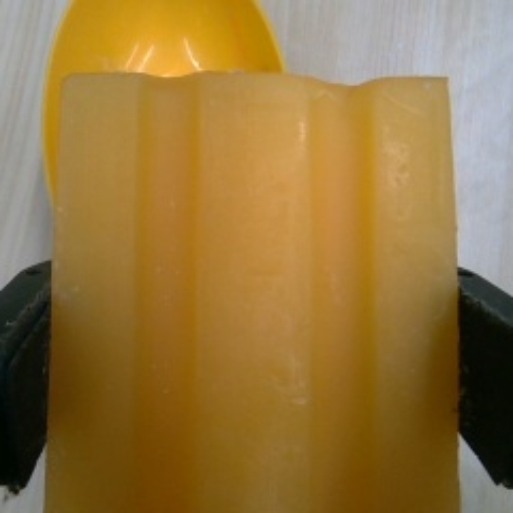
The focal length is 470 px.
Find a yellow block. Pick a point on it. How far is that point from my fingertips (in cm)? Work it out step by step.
Where the fingertips would meet: at (240, 287), depth ~ 11.4 cm
Yellow block: at (255, 387), depth ~ 7.1 cm
Forward = object depth - fingertip depth = 7.1 - 11.4 = -4.3 cm
Right of the fingertips ~ -0.1 cm
Down from the fingertips ~ 1.3 cm
Total distance = sqrt(forward**2 + right**2 + down**2) = sqrt((-4.3)**2 + (-0.1)**2 + 1.3**2) = 4.5 cm
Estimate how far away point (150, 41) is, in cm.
19.1
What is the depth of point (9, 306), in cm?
7.5
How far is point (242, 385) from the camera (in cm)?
7.2
